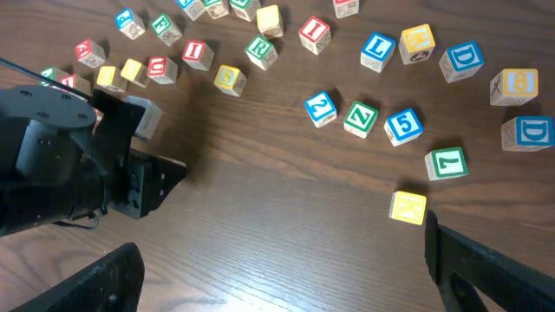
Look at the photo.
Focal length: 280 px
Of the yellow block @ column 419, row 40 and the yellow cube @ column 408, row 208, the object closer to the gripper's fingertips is the yellow cube.
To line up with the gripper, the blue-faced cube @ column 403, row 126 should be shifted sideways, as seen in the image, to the left.
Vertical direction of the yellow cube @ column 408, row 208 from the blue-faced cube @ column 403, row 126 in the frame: down
